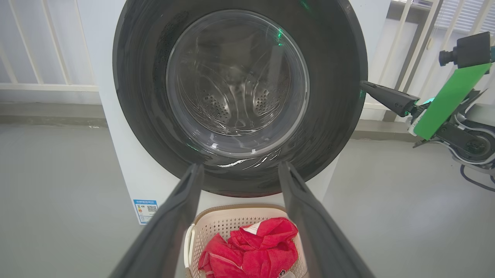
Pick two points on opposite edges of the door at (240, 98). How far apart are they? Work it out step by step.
True size ~ 49.2 cm
Edge pixels: (118, 98), (364, 98)
Apparent size = 364 - 118 = 246 px
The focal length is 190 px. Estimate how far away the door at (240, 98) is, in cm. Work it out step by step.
Distance from the camera = focal length * true size / apparent size = 190 * 49.2 / 246 = 38.0 cm
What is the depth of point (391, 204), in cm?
83.7
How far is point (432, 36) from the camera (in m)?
1.327
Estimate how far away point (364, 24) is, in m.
0.375
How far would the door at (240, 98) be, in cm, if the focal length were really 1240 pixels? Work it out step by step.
Distance from the camera = focal length * true size / apparent size = 1240 * 49.2 / 246 = 248.0 cm
